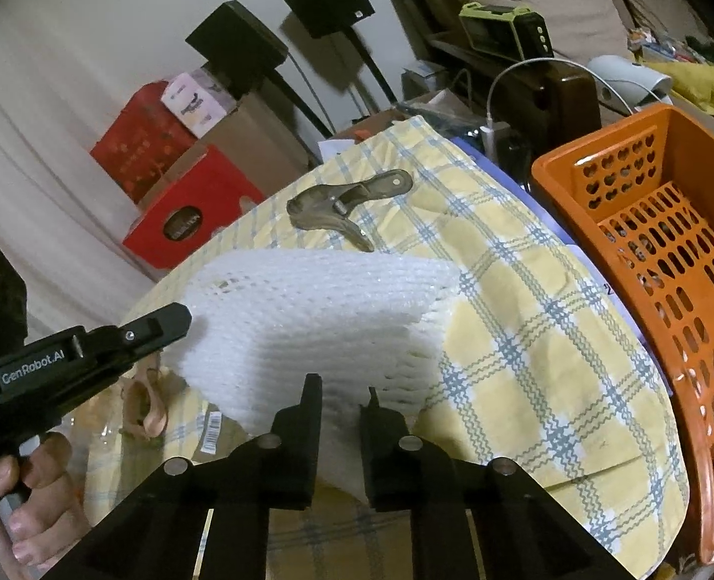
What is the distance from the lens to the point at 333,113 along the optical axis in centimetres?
91.5

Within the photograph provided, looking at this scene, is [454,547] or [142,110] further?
[142,110]

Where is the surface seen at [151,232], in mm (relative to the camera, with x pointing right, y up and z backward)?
(-465, 136, -577)

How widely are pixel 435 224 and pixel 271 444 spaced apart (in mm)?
155

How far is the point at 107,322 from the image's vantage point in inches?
17.11

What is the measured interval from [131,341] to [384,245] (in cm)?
15.9

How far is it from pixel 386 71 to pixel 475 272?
96.7cm

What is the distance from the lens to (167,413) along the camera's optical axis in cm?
21.5

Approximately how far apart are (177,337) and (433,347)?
134 mm

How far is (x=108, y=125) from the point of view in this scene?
564mm

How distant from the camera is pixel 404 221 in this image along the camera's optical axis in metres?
0.199

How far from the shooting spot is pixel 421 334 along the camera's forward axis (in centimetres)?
14.1

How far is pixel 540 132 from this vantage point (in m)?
0.312

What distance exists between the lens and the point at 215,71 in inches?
23.22

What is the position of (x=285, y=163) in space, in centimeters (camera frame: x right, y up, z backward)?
(-15.8, 28.9, -64.4)

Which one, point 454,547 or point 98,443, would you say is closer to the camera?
point 454,547

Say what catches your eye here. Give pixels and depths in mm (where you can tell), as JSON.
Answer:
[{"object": "orange basket", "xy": [595, 137]}, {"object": "foam", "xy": [325, 312], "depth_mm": 146}]

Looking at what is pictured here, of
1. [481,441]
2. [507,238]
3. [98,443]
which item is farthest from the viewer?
[98,443]
